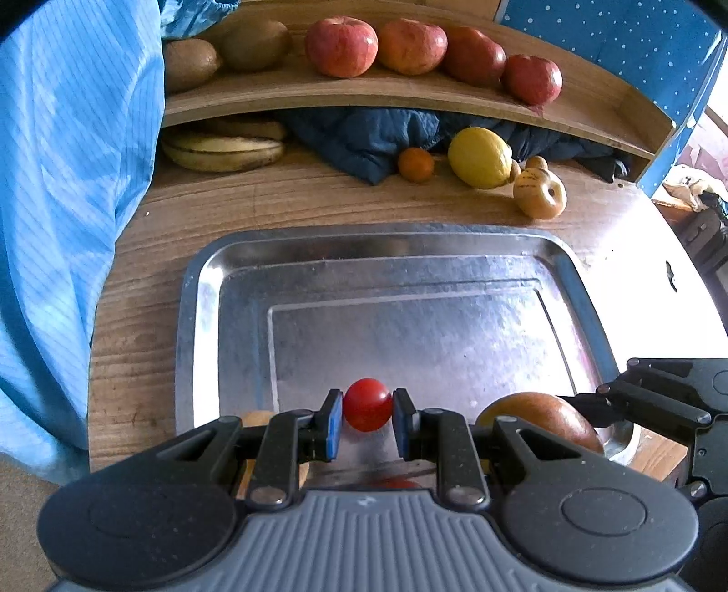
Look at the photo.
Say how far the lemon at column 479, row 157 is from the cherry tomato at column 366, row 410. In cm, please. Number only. 23.1
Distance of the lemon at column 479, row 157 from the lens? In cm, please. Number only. 25.5
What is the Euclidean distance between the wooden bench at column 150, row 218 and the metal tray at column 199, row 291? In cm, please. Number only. 10.5
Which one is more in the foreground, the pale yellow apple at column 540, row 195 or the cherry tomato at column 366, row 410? cherry tomato
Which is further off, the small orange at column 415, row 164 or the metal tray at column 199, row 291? small orange
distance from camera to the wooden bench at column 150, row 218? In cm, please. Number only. 22.4
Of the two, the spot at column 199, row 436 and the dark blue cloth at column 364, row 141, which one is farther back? dark blue cloth at column 364, row 141
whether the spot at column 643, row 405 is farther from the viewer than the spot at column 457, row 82 No.
